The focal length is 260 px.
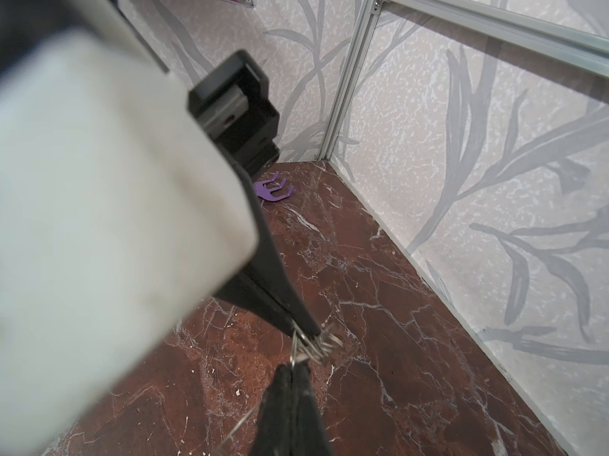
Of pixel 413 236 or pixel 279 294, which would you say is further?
pixel 413 236

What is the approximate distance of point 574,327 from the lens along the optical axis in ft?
1.322

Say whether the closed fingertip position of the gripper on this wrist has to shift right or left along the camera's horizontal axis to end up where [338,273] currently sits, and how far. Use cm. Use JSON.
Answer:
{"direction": "right", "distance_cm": 7.1}

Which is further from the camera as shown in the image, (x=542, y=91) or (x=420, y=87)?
(x=420, y=87)

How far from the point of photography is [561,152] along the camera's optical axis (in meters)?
0.392

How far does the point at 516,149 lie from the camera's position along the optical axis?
0.434 meters

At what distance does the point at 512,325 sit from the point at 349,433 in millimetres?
342

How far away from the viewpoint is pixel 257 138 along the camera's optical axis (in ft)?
0.380

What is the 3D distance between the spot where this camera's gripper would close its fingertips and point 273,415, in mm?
26

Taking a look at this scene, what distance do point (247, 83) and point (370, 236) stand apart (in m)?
0.541

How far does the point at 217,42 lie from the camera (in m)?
0.533

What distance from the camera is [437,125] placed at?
0.537 meters

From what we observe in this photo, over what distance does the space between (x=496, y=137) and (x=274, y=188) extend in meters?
0.436

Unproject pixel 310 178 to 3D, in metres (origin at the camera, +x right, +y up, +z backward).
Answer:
(0.011, 0.128, -0.712)

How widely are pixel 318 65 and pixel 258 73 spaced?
2.168 feet

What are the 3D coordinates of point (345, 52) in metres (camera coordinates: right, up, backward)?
(0.100, 0.419, -0.666)

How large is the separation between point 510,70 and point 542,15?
64 millimetres

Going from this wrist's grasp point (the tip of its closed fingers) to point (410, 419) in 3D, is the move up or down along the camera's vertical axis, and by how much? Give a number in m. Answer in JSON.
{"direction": "down", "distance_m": 0.197}

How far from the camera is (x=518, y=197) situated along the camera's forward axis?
1.443ft

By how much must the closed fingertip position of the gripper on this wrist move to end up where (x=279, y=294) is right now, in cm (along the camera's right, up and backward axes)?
(-0.3, 2.6, -1.1)

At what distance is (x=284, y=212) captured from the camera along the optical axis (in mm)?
587

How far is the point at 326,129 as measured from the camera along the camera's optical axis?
797 mm

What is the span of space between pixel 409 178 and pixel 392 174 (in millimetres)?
50

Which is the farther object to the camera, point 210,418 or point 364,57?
point 364,57

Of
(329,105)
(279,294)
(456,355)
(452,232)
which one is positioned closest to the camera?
(279,294)

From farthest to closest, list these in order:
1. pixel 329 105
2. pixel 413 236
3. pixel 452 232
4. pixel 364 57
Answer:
pixel 329 105 > pixel 364 57 > pixel 413 236 > pixel 452 232

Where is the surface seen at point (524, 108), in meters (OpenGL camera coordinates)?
(0.334, 0.172, -0.418)
